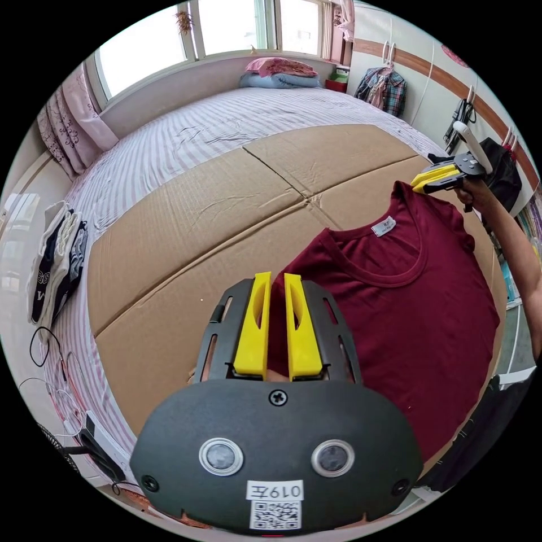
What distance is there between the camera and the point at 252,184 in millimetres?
342

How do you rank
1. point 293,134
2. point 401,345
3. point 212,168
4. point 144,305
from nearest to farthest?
point 401,345 < point 144,305 < point 212,168 < point 293,134

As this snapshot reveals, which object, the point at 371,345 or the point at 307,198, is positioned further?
the point at 307,198

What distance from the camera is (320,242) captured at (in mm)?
264

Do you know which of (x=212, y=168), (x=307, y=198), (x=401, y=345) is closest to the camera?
(x=401, y=345)

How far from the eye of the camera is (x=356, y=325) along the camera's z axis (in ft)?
0.753

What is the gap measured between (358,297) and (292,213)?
20.6 cm

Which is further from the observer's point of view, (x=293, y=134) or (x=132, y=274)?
(x=293, y=134)

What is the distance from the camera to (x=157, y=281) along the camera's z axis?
0.875 feet

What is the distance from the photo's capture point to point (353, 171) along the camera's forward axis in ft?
1.193

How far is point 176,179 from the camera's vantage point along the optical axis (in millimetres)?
370

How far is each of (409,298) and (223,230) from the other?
0.390 m

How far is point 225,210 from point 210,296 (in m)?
0.185

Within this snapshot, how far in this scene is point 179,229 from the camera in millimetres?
305

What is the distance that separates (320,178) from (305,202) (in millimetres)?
105

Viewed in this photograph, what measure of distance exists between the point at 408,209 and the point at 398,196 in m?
0.044

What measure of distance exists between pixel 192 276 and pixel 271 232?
16.8 centimetres

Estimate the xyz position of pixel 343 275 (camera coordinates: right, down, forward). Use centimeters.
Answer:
(11.9, 0.1, 25.4)

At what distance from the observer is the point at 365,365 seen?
0.205 m

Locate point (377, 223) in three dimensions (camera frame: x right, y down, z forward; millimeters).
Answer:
(227, -111, 293)

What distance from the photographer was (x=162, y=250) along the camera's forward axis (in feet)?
0.947

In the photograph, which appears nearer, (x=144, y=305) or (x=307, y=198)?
(x=144, y=305)

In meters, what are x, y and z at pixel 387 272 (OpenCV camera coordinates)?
(0.216, -0.004, 0.255)
